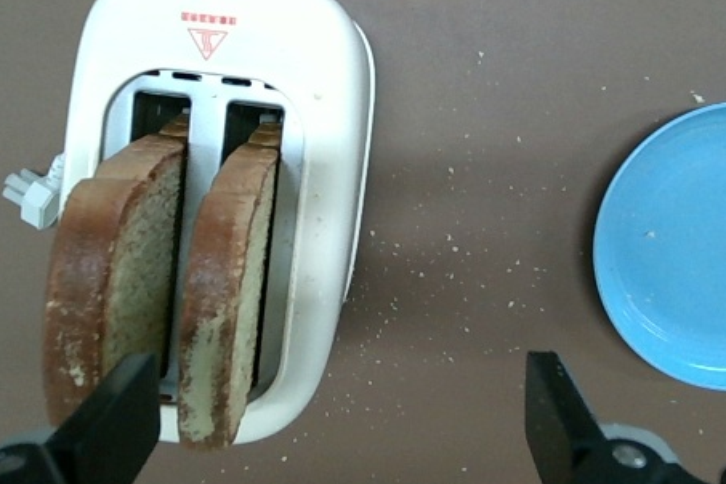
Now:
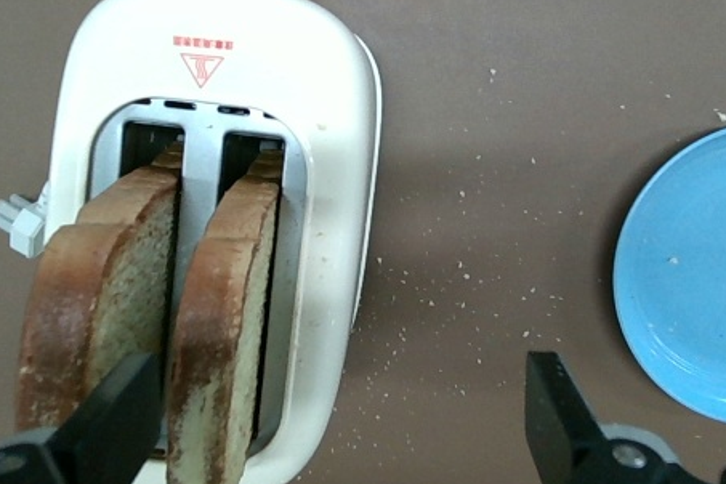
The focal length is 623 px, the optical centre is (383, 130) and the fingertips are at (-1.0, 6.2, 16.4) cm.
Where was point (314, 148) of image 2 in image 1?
[311, 117]
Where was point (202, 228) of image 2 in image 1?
[208, 187]
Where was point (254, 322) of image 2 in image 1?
[254, 274]
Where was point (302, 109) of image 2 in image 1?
[300, 80]
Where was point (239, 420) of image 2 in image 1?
[241, 360]
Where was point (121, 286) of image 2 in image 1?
[134, 235]
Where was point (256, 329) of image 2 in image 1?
[257, 282]
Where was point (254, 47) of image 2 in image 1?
[256, 23]
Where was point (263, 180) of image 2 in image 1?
[263, 147]
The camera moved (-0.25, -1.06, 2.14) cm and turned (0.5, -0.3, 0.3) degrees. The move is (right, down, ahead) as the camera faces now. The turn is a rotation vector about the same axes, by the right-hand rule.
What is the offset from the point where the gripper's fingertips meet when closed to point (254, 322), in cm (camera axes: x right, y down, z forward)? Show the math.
In image 1: (254, 274)
Lens distortion: small
Corrected for the turn = (254, 274) rotated by (-0.5, 0.3, -0.3) degrees = (258, 280)
Parallax in y = 280 - 322 = -42 px
Pixels from centre = 280 - 130 = 150 px
Depth = (focal length * move down - pixels from centre * move ahead) / parallax = (623 * (-1.06) - 150 * 2.14) / (-42) = (-660.38 - 321) / (-42) = -981.38 / (-42) = 23.4 cm
Right of the camera = (x - centre x) * depth / focal length = (254 - 383) * 23.4 / 623 = -4.8 cm
Down from the camera = (y - centre y) * depth / focal length = (322 - 130) * 23.4 / 623 = 7.2 cm
Offset = (right, down, depth) - fingertips = (-4.8, 7.2, 23.4) - (-1.0, 6.2, 16.4) = (-3.8, 1.0, 7.0) cm
Between the fingers? no
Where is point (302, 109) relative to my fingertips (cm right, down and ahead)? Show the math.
In image 1: (300, 80)
Lens distortion: small
Corrected for the turn = (300, 80) rotated by (-0.5, 0.3, -0.3) degrees = (303, 86)
Parallax in y = 86 - 109 = -23 px
Pixels from centre = 86 - 130 = -44 px
Depth = (focal length * move down - pixels from centre * move ahead) / parallax = (623 * (-1.06) - (-44) * 2.14) / (-23) = (-660.38 - (-94.16)) / (-23) = -566.22 / (-23) = 24.6 cm
Right of the camera = (x - centre x) * depth / focal length = (302 - 383) * 24.6 / 623 = -3.2 cm
Down from the camera = (y - centre y) * depth / focal length = (109 - 130) * 24.6 / 623 = -0.8 cm
Offset = (right, down, depth) - fingertips = (-3.2, -0.8, 24.6) - (-1.0, 6.2, 16.4) = (-2.2, -7.0, 8.2) cm
Between the fingers? no
